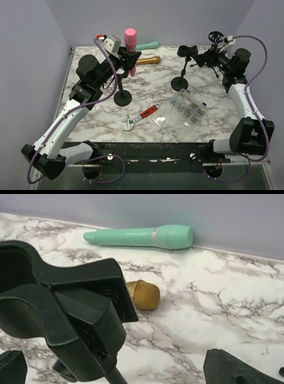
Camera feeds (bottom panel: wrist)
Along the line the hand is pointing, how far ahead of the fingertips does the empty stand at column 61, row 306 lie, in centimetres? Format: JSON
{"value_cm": 1.7}
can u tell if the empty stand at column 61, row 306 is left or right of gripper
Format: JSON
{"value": "left"}
